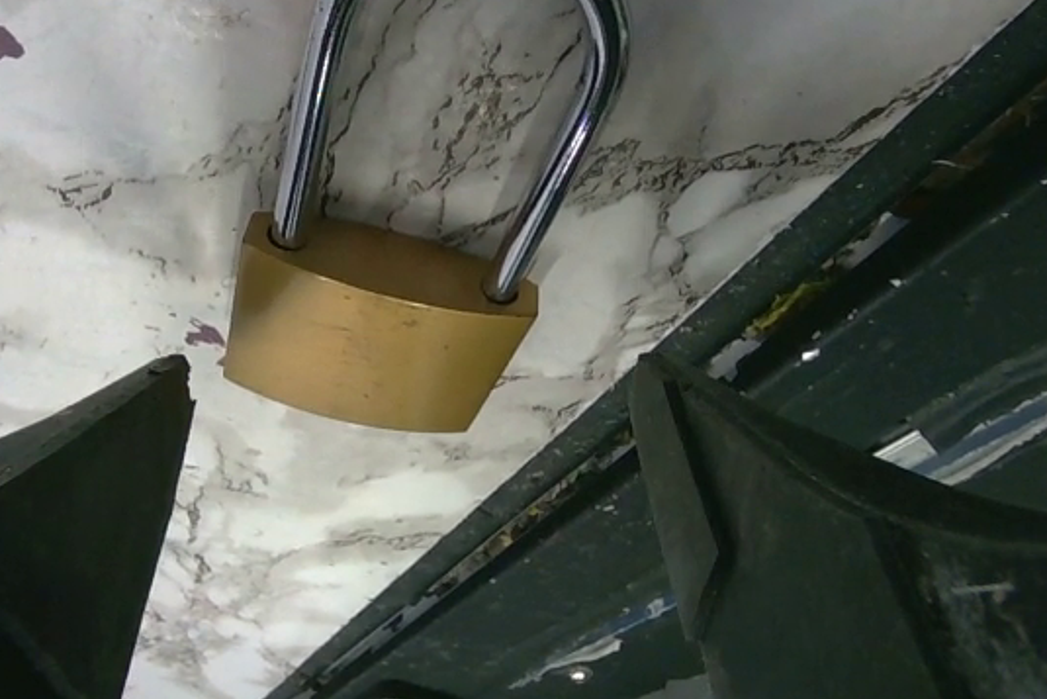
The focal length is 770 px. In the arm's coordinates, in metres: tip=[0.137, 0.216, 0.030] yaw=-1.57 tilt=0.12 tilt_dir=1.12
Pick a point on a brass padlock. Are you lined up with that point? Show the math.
Brass padlock: at (370, 326)
Where the gripper would land: (420, 364)
Offset right in the picture: about -0.009 m
Offset up in the picture: about 0.011 m
Picture right, in the arm's axes = (cos(yaw), sin(yaw)) = (cos(-1.57), sin(-1.57)) = (0.001, -1.000)
Picture up, in the arm's axes = (-sin(yaw), cos(yaw)) = (1.000, 0.001)
Move = offset right * picture right + offset up * picture up = -0.009 * (0.001, -1.000) + 0.011 * (1.000, 0.001) = (0.011, 0.009) m
New position = tip + move = (0.137, 0.216) + (0.011, 0.009) = (0.148, 0.225) m
Length of the move = sqrt(0.011^2 + 0.009^2) = 0.014 m
Lined up (within 0.02 m)? 0.014 < 0.02, so yes
